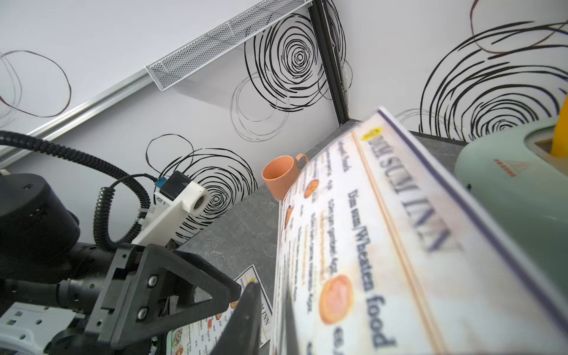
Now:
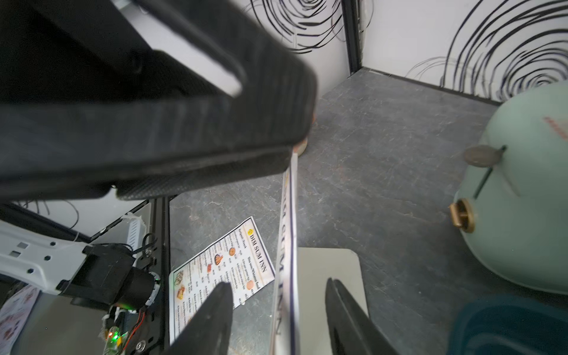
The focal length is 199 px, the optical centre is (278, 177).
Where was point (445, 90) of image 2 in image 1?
[424, 135]
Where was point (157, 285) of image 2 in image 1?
[154, 347]
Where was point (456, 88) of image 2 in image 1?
[434, 133]
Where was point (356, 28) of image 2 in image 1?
[340, 89]
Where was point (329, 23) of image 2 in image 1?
[316, 86]
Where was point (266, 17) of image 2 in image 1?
[262, 85]
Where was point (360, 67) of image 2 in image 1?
[347, 119]
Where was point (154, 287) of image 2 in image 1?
[150, 350]
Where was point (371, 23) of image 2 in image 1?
[352, 84]
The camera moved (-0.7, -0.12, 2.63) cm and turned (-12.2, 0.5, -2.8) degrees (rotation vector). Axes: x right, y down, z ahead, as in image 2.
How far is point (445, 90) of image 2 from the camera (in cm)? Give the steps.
In image 1: (424, 135)
Lens distortion: small, but non-square pixels can throw off triangulation
Depth by eye ≈ 44.9 cm
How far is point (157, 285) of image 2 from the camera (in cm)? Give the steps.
In image 1: (154, 347)
Lens distortion: small, but non-square pixels can throw off triangulation
Depth by eye ≈ 39.4 cm
